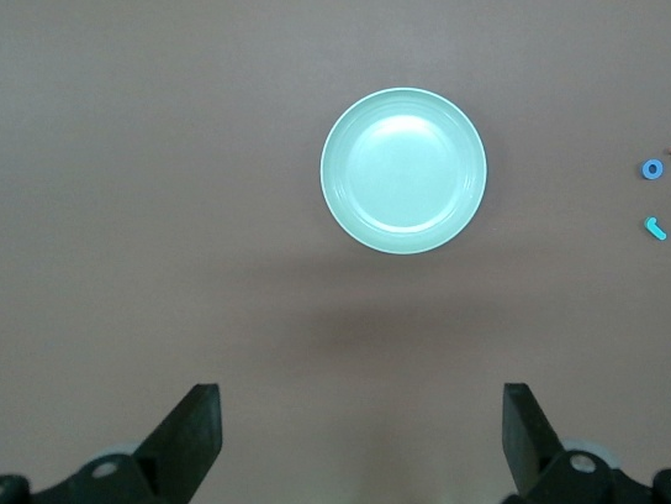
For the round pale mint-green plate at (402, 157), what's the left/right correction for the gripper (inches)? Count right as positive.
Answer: 0.8
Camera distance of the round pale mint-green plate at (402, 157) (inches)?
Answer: 23.1
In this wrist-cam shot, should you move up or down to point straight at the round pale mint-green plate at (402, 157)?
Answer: up
